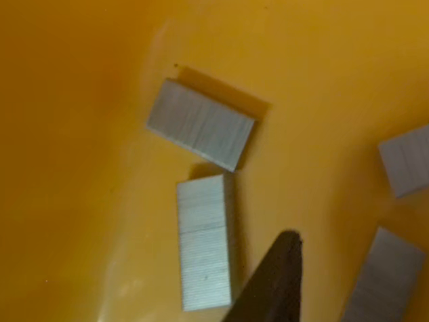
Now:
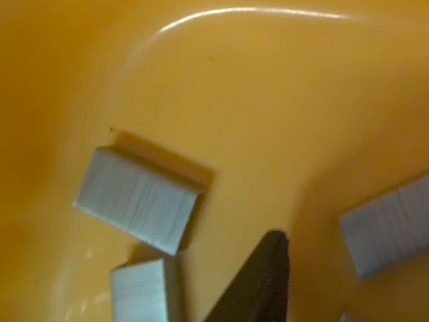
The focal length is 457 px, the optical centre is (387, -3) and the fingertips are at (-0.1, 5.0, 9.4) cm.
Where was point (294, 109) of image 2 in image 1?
[339, 53]
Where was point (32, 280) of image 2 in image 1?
[107, 189]
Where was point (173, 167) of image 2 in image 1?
[232, 99]
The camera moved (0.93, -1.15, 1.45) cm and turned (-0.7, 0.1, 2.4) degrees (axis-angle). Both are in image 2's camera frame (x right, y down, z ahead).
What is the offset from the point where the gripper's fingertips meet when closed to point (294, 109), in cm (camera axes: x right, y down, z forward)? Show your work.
Same point in image 1: (339, 53)
Lens distortion: small
Corrected for the turn = (339, 53) rotated by (0.7, -0.1, -2.4) degrees = (341, 49)
Shift in y = 49 - 109 = -60 px
Pixels from centre = 49 - (-3) = 52 px
Depth = (focal length * move down - pixels from centre * move ahead) / shift = (457 * (-1.15) - 52 * 1.45) / (-60) = (-525.55 - 75.4) / (-60) = -600.95 / (-60) = 10.0 cm
Right of the camera: about -2.0 cm
Down from the camera: about 2.3 cm
From the fingertips = (right, down, depth) - fingertips = (-2.0, 2.3, 10.0) - (-0.1, 5.0, 9.4) = (-1.9, -2.7, 0.6) cm
Between the fingers? no
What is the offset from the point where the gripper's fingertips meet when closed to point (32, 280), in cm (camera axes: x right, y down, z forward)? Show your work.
Same point in image 1: (107, 189)
Lens distortion: small
Corrected for the turn = (107, 189) rotated by (0.7, -0.1, -2.4) degrees = (115, 194)
Shift in y = 194 - 280 = -86 px
Pixels from centre = 194 - (-3) = 197 px
Depth = (focal length * move down - pixels from centre * move ahead) / shift = (457 * (-1.15) - 197 * 1.45) / (-86) = (-525.55 - 285.65) / (-86) = -811.2 / (-86) = 9.4 cm
Right of the camera: about -7.3 cm
Down from the camera: about 5.5 cm
From the fingertips = (right, down, depth) - fingertips = (-7.3, 5.5, 9.4) - (-0.1, 5.0, 9.4) = (-7.2, 0.5, 0.0) cm
Between the fingers? no
